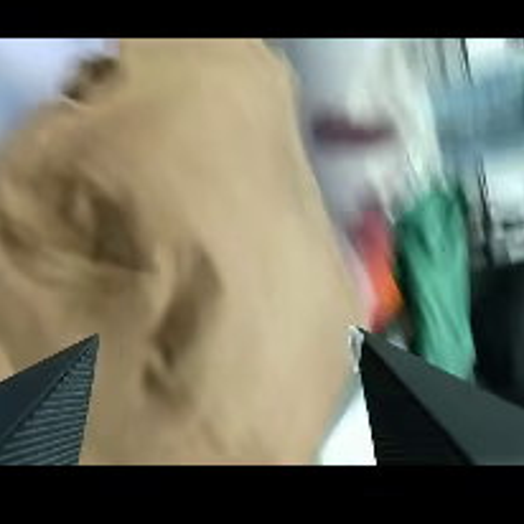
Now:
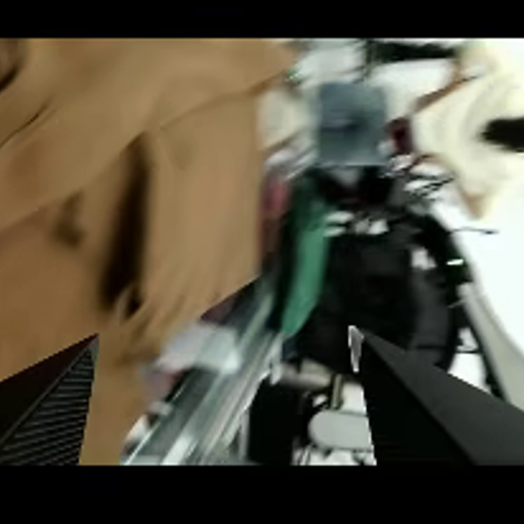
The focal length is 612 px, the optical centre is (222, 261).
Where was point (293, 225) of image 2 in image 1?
[407, 266]
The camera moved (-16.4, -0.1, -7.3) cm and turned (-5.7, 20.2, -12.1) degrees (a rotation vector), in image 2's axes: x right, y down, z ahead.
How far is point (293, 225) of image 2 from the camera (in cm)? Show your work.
Match in image 1: (407, 266)
Lens distortion: small
With the camera's turn undone = (407, 266) rotated by (5.7, -20.2, 12.1) degrees = (189, 221)
Disparity in x = 189 - 293 = -104 px
Pixels from centre = 189 - 222 = -33 px
Depth = (focal length × move right - pixels from centre × move ahead) / disparity = (612 × (-16.4) - (-33) × (-7.3)) / (-104) = (-10036.8 - 240.9) / (-104) = -10277.7 / (-104) = 98.8 cm
